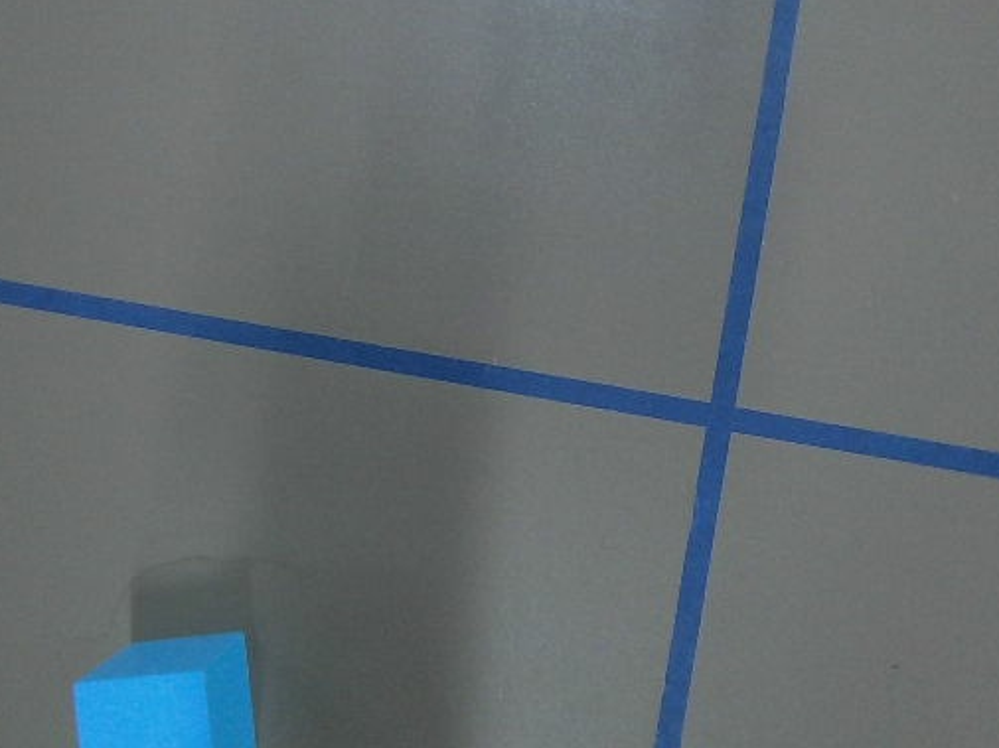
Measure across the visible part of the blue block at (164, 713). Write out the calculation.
Real span ≈ 6.6 cm
Opposite edges: (78, 721), (251, 705)
Span in the image = sqrt((251 - 78)^2 + (721 - 705)^2) = 174 px
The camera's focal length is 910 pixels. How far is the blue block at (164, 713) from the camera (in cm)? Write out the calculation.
Depth = focal length * real span / span in the image = 910 * 6.6 / 174 = 34.5 cm
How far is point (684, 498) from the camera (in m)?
0.365
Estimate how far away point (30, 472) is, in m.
0.380
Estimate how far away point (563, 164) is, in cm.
37.7
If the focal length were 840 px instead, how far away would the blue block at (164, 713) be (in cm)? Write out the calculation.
Depth = focal length * real span / span in the image = 840 * 6.6 / 174 = 31.9 cm
